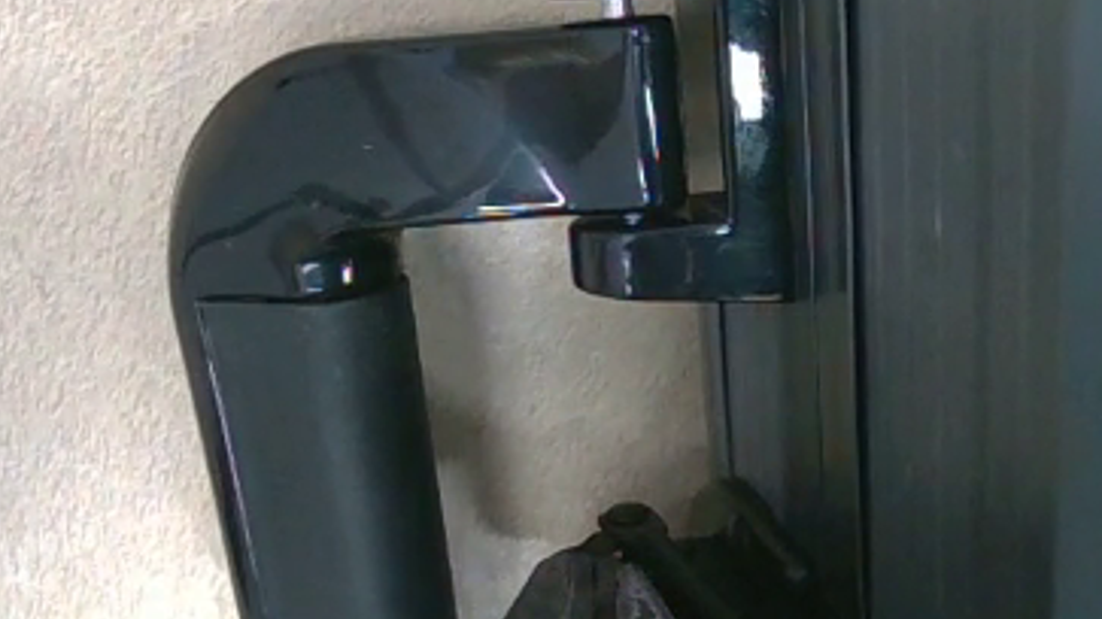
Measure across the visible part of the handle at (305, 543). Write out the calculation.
Real size ≈ 2.4 cm
Edge pixels: (231, 554), (441, 524)
Size in the image = sqrt((441 - 231)^2 + (554 - 524)^2) = 212 px
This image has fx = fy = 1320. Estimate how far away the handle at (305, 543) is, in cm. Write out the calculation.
Depth = focal length * real size / size in the image = 1320 * 2.4 / 212 = 14.9 cm
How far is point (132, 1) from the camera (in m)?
0.14
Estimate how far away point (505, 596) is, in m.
0.17
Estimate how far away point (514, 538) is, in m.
0.17
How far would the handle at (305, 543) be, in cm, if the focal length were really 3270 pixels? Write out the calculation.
Depth = focal length * real size / size in the image = 3270 * 2.4 / 212 = 37.0 cm
